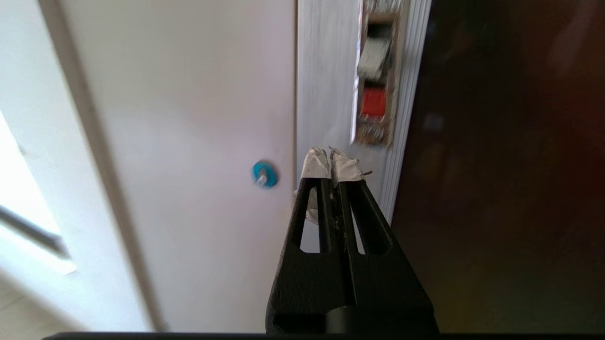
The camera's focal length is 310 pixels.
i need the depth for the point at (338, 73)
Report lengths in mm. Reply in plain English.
Relative to the camera, the point at (338, 73) sits at a depth of 357 mm.
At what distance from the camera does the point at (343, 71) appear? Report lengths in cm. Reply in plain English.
Measured from the camera, the point at (343, 71) is 35.3 cm away.
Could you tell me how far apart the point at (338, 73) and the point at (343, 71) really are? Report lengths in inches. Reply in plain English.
Going straight from the point at (338, 73) to the point at (343, 71) covers 0.3 in.
